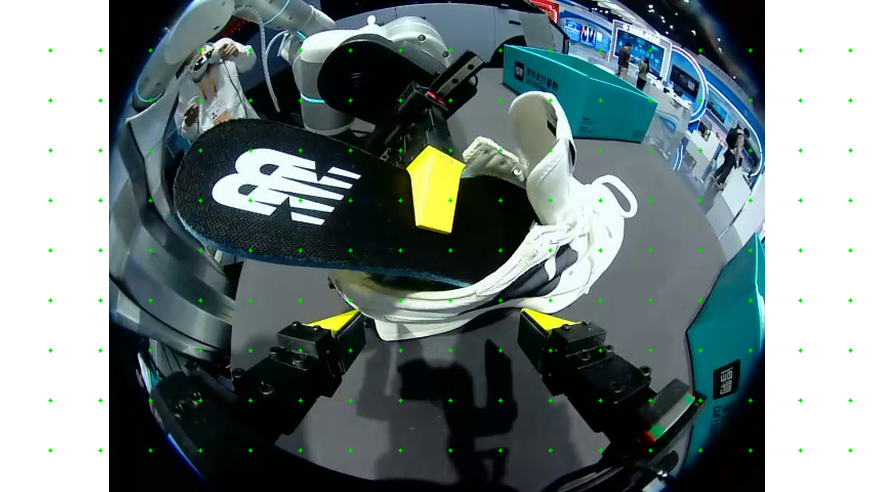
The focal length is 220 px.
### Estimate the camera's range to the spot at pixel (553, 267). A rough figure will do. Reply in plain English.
It's 136 mm away.

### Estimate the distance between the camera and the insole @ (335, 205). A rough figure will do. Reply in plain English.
Approximately 77 mm.

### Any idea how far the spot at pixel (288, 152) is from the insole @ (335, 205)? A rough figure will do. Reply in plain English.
Approximately 31 mm.

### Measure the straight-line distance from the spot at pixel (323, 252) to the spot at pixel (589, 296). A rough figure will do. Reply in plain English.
Straight line: 234 mm.

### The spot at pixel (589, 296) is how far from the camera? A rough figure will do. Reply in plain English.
About 182 mm.

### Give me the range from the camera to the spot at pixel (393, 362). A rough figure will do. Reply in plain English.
167 mm or so.

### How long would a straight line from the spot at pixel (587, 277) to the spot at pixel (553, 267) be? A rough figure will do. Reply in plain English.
Roughly 56 mm in a straight line.

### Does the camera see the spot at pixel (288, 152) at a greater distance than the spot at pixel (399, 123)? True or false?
false

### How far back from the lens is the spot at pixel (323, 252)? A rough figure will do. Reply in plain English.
68 mm.

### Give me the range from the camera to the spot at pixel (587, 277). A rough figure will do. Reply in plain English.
The depth is 157 mm.

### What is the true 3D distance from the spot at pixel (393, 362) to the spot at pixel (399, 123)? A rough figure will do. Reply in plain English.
Around 195 mm, point to point.

